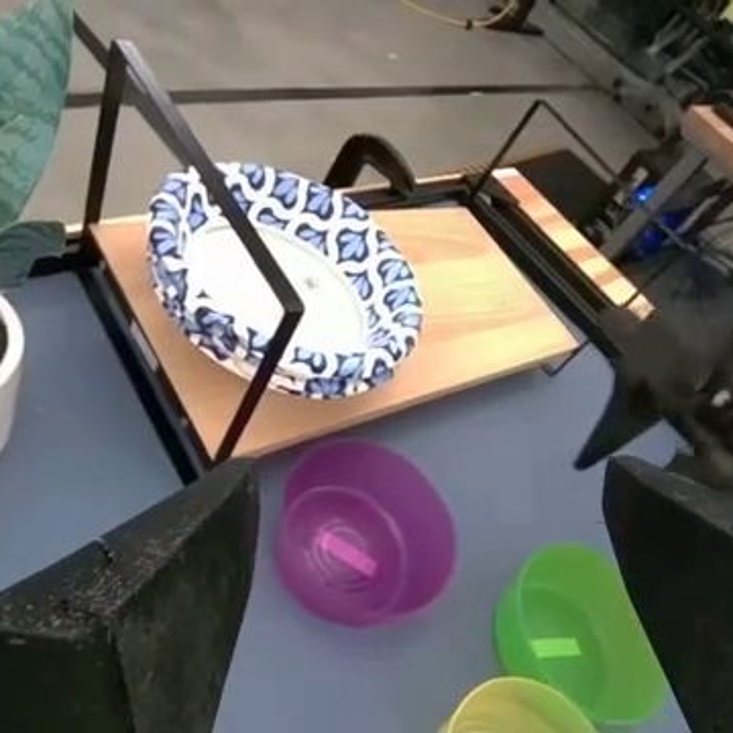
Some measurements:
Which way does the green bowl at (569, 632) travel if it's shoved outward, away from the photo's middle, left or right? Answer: right
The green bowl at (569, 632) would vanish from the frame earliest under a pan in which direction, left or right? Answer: left
